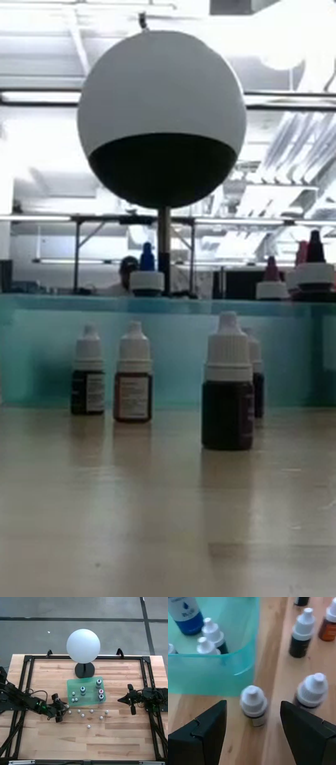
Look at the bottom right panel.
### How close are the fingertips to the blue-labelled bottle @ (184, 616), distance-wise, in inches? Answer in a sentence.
Measured from the fingertips, the blue-labelled bottle @ (184, 616) is 5.2 in away.

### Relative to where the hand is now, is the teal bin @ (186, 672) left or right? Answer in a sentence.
Relative to the end effector, the teal bin @ (186, 672) falls on the left.

